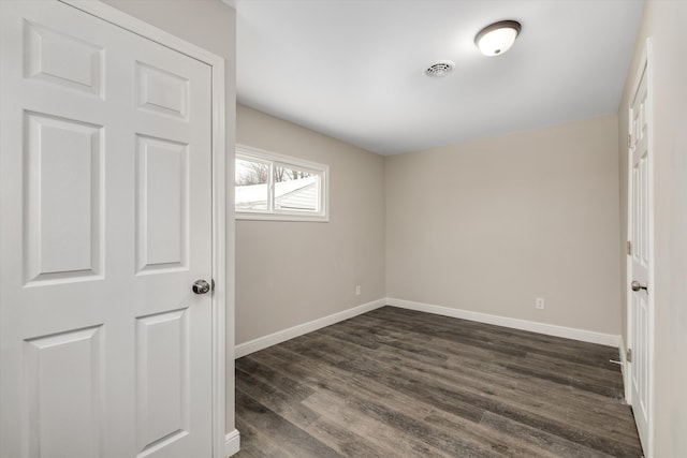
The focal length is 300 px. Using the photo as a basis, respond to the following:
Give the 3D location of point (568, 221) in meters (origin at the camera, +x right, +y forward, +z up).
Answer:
(2.60, 3.45, 0.09)

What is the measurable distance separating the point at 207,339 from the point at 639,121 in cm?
279

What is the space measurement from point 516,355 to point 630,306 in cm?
117

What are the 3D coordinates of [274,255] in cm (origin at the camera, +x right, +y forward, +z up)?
(-76, 329, -30)

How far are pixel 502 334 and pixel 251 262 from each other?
3.03 m

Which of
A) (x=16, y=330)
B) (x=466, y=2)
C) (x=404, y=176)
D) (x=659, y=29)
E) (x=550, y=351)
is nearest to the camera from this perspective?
(x=16, y=330)

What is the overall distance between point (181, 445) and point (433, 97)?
313cm

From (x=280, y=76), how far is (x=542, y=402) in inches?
126

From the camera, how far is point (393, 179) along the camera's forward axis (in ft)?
16.1

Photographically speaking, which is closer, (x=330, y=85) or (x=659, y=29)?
(x=659, y=29)

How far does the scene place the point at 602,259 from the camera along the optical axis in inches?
128

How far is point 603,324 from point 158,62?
4.52 m

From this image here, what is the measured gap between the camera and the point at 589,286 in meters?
3.32

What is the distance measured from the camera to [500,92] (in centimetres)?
270

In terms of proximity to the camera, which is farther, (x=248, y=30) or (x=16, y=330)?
(x=248, y=30)

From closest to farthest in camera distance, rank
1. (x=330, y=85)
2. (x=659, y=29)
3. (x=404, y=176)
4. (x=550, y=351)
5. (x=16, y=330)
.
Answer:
(x=16, y=330) < (x=659, y=29) < (x=330, y=85) < (x=550, y=351) < (x=404, y=176)

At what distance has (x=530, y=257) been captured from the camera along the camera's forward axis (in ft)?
12.1

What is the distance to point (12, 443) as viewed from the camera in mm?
1044

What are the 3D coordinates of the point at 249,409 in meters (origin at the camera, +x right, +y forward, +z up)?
(-0.66, 2.09, -1.26)

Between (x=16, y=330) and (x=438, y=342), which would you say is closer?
(x=16, y=330)

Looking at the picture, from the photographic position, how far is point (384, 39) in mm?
1958

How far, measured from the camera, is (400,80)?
2502 millimetres

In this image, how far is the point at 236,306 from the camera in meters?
2.94
